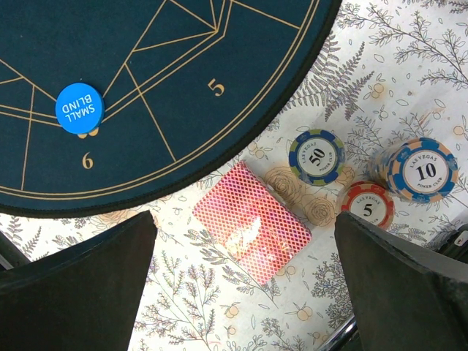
### Pushing the blue disc located at column 80, row 111 in a straight line until it touches the red-backed card deck located at column 262, row 234: which way does the blue disc located at column 80, row 111 travel in the camera's view, right or left?
Right.

### After giving the photo a quarter turn to the left, is the gripper above or below the blue disc located at column 80, row 111?
Above.

### When a scanner sweeps this picture from top to bottom, does it reach the blue disc located at column 80, row 111 later than the red-backed card deck located at column 262, row 234?
No.

### Sweeping upward from the bottom border of the picture, would the blue disc located at column 80, row 111 be reached after the red-backed card deck located at column 262, row 234?
Yes.

